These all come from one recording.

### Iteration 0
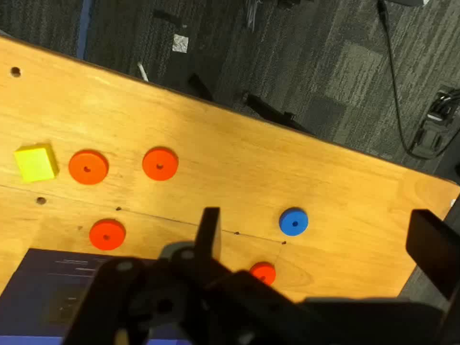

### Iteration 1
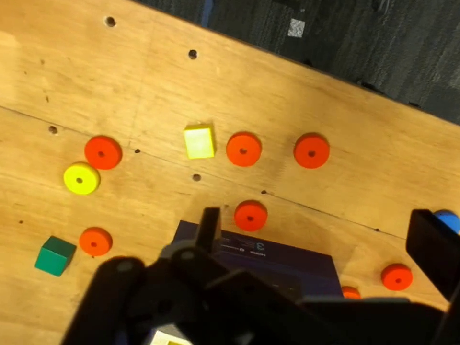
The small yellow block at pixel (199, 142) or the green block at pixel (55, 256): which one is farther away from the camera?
the green block
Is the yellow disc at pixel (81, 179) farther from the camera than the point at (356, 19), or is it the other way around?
the point at (356, 19)
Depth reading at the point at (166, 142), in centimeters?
approx. 38.0 centimetres
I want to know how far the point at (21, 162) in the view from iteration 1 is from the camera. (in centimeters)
approx. 40.4 centimetres
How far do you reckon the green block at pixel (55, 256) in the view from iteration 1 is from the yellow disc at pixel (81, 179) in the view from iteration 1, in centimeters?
approx. 10.6 centimetres
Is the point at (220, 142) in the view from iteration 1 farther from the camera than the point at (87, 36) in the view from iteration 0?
no
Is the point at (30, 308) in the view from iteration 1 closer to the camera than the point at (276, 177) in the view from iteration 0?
no
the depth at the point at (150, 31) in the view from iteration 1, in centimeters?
approx. 33.4 centimetres
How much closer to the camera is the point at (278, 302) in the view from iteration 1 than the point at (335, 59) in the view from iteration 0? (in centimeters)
116.1 centimetres
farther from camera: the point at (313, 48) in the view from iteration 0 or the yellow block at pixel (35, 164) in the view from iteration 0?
the point at (313, 48) in the view from iteration 0
